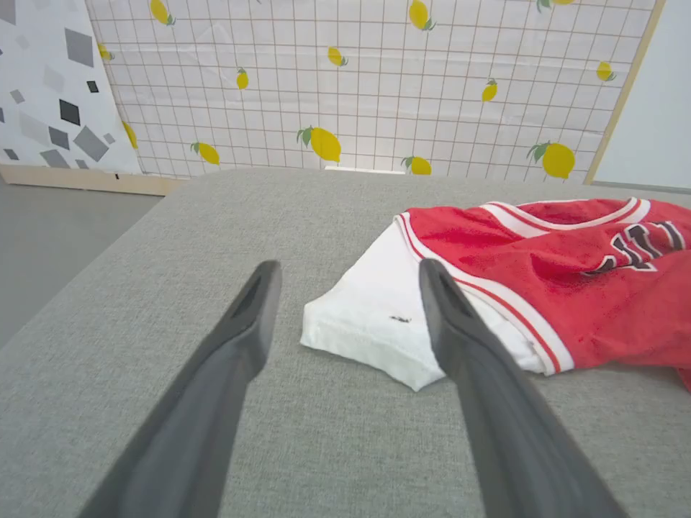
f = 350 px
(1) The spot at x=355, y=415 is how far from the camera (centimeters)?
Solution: 19.1 centimeters
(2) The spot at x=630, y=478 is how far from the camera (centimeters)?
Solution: 16.6 centimeters
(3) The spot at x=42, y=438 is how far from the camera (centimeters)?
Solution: 18.6 centimeters
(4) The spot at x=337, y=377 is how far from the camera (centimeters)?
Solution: 20.8 centimeters
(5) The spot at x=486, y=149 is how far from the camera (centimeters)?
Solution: 88.0 centimeters
